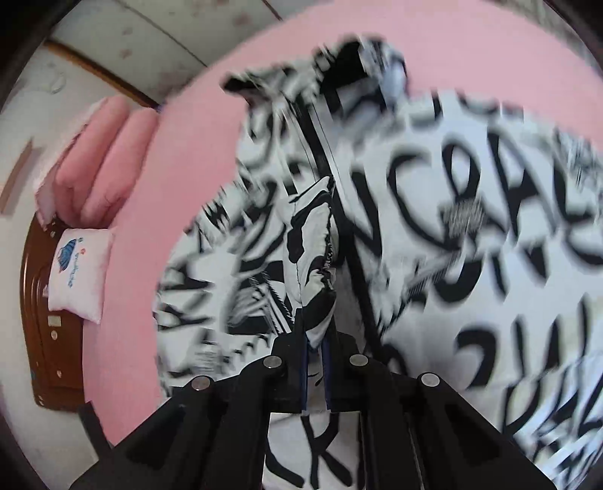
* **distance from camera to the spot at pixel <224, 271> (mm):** 284
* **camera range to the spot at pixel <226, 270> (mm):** 282
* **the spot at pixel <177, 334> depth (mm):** 292
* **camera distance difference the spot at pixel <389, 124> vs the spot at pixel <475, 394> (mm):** 94
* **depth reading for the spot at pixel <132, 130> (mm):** 764
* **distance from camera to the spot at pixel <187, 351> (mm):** 273
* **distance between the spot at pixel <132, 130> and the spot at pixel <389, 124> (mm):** 1186
